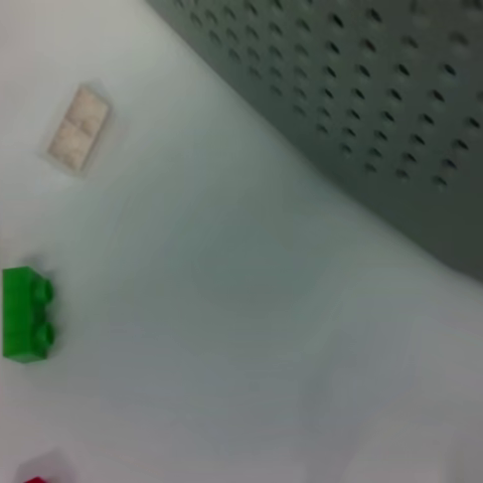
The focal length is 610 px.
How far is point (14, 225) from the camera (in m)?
0.237
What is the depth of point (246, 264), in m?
0.224
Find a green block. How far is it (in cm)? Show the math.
Position in the image: (28, 292)
Opposite edges: (28, 268), (28, 361)
Apparent size = 361 − 268 = 93 px
True size ≈ 3.3 cm
Depth = focal length × true size / apparent size = 610 × 3.3 / 93 = 21.6 cm
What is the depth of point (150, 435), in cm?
20.7
